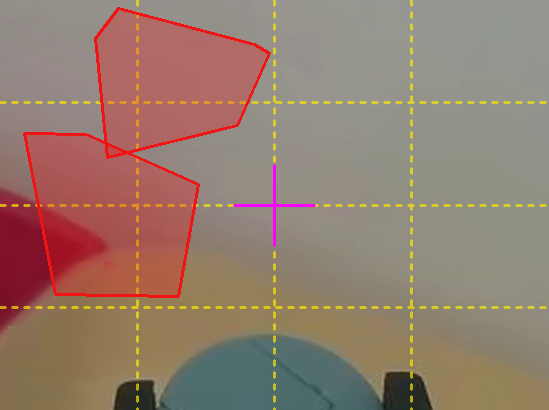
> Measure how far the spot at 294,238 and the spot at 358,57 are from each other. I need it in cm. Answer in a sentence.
The straight-line distance between the spot at 294,238 and the spot at 358,57 is 10.4 centimetres.
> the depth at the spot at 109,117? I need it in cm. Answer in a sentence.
From the lens, the spot at 109,117 is about 42.5 centimetres away.
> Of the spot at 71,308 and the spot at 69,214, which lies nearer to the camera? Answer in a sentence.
Comparing how far the spot at 71,308 and the spot at 69,214 are from the camera, the nearer is the spot at 71,308.
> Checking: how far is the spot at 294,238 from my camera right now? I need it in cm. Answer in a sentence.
The distance between the camera and the spot at 294,238 comes out to 41.5 centimetres.
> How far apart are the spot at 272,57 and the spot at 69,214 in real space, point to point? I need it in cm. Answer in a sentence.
Taking depth into account, the spot at 272,57 and the spot at 69,214 are 16.3 centimetres apart.
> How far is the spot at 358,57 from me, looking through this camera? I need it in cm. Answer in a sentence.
The spot at 358,57 appears at a camera distance of 35.9 centimetres.
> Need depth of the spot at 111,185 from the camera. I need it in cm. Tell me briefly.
The camera depth at the spot at 111,185 is 44.2 centimetres.
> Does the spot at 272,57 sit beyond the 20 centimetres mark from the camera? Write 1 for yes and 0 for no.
1
